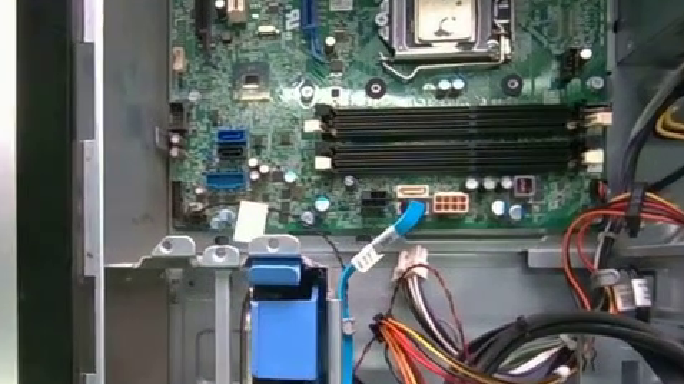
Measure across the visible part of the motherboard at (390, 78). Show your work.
Physical span ≈ 24.6 cm
Endpoints: (172, 78), (607, 78)
Span in the image = 607 - 172 = 435 px
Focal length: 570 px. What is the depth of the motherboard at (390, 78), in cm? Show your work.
Distance = focal length × physical span / span in the image = 570 × 24.6 / 435 = 32.2 cm
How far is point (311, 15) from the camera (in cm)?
32.0
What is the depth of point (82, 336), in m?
0.186
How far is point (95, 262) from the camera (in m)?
0.187
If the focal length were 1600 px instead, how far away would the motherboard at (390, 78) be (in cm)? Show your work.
Distance = focal length × physical span / span in the image = 1600 × 24.6 / 435 = 90.5 cm
